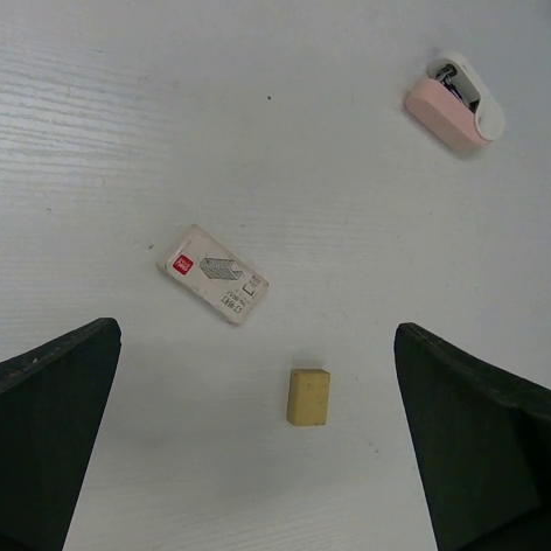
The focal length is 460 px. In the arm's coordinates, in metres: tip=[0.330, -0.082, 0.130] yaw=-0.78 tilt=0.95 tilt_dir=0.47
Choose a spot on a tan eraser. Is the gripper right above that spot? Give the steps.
Tan eraser: pixel (311, 384)
Spot straight below the gripper: (179, 307)
Error right in the image ~ 0.077 m
Error up in the image ~ -0.048 m
Image right, in the arm's axes = (cos(yaw), sin(yaw)) = (cos(-0.78), sin(-0.78)) = (0.711, -0.703)
Image up, in the arm's axes = (-sin(yaw), cos(yaw)) = (0.703, 0.711)
Move = error right * image right + error up * image up = 0.077 * (0.711, -0.703) + (-0.048) * (0.703, 0.711) = (0.021, -0.088) m
New position = tip + move = (0.330, -0.082) + (0.021, -0.088) = (0.351, -0.170) m
Length of the move = sqrt(0.021**2 + (-0.088)**2) = 0.090 m
Lined up (within 0.02 m)? 0.090 >= 0.02, so no
